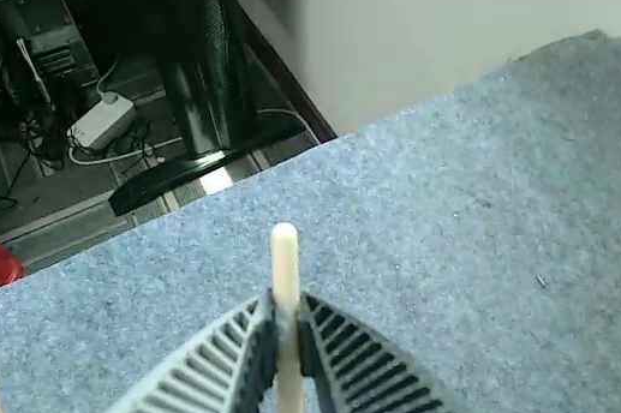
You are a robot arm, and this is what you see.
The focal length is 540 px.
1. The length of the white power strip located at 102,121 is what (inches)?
6.7 inches
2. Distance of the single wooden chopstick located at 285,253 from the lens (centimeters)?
12.5 centimeters
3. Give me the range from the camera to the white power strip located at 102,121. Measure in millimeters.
1379 millimeters
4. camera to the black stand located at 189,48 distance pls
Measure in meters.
1.068 meters
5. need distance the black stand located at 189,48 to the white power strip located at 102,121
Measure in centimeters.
44.3 centimeters
